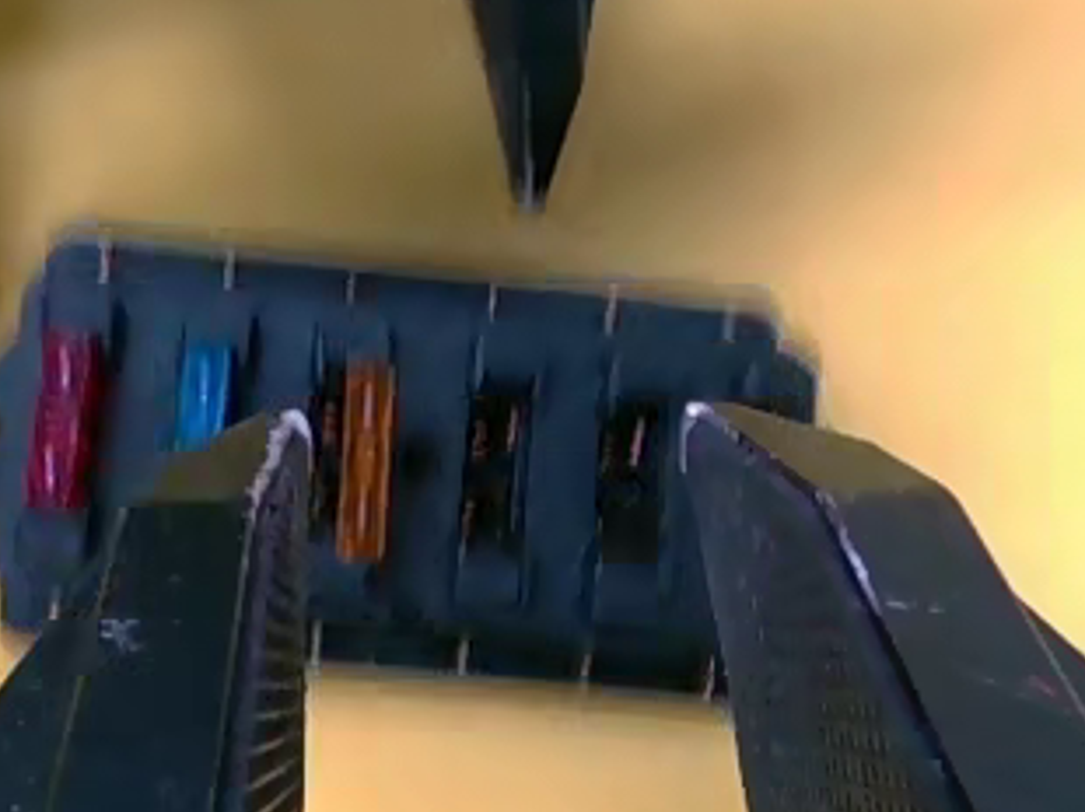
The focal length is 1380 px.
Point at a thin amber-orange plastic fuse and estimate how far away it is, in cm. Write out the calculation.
Position in the image: (365, 463)
Edge pixels: (360, 562), (372, 363)
Span in pixels = √((372 - 360)² + (562 - 363)²) = 199 px
Physical span ≈ 2.4 cm
Depth = focal length × physical span / span in pixels = 1380 × 2.4 / 199 = 16.6 cm
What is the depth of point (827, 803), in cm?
7.2
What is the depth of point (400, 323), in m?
0.173
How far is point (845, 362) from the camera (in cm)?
18.5
